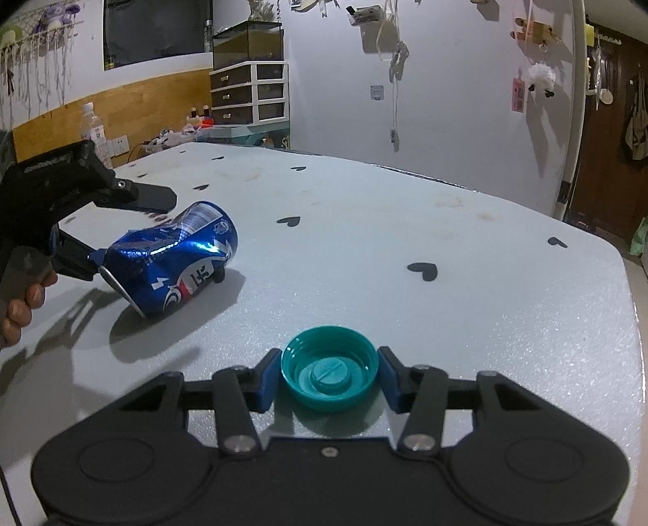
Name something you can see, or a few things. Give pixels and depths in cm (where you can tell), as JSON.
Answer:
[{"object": "white heart-print table", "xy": [449, 241], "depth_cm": 29.0}, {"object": "teal bottle cap", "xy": [330, 375], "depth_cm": 13.3}, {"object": "crushed blue can", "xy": [178, 258], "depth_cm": 20.0}, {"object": "clear water bottle", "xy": [93, 126]}]

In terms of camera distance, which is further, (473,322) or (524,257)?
(524,257)

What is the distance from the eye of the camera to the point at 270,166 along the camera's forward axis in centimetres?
56.1

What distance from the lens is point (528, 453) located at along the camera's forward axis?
0.139 ft

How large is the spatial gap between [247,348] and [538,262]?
276 mm

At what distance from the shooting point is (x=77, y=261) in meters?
0.194

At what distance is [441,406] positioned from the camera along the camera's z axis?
68mm

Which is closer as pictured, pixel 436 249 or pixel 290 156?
pixel 436 249

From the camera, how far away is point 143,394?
72mm

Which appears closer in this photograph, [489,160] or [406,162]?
[489,160]

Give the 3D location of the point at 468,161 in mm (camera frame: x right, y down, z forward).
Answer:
(465, -336, 876)

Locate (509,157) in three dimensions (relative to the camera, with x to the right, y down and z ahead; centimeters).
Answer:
(56.1, -33.3, 77.4)

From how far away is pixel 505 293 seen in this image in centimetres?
21.6

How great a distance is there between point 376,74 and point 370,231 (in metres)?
0.926

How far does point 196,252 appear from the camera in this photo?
20.9 cm

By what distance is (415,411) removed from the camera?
0.220 feet

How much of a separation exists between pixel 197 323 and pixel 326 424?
0.122m

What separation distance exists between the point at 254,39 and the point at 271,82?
225mm
